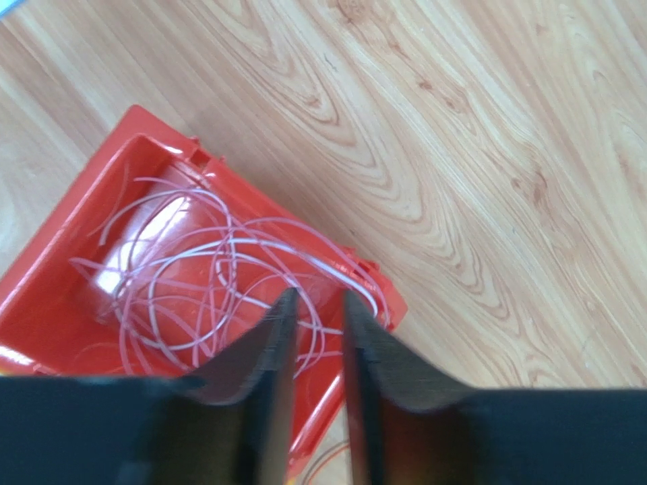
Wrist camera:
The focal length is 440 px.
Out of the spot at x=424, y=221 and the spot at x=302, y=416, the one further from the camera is the spot at x=424, y=221.
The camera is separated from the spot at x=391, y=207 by 0.294 metres.
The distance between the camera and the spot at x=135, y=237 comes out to 0.254 metres.
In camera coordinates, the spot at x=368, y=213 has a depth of 0.290 metres.
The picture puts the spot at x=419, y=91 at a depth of 0.294 metres.
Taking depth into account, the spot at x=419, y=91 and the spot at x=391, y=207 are 0.080 metres apart.
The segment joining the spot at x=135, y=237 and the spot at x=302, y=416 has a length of 0.140 metres.
